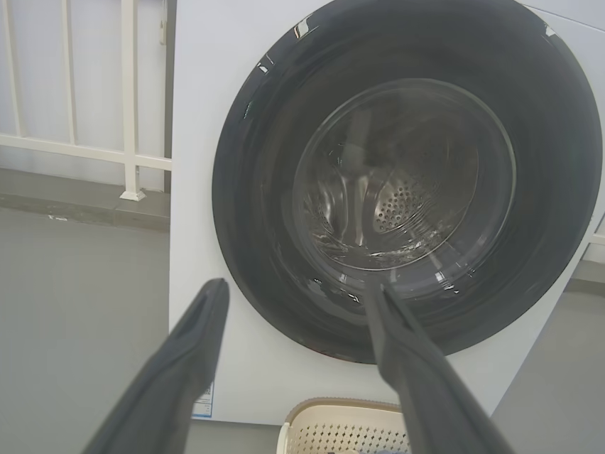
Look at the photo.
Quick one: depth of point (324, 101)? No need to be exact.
Roughly 41 centimetres.
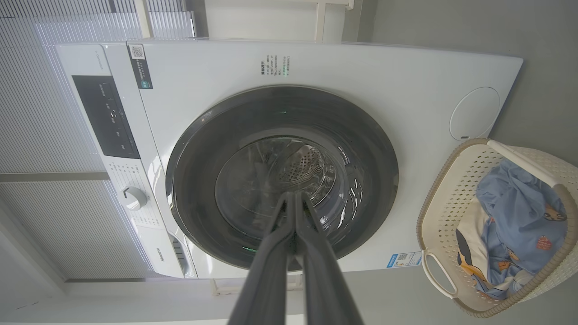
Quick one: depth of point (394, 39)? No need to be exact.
Roughly 84 centimetres.
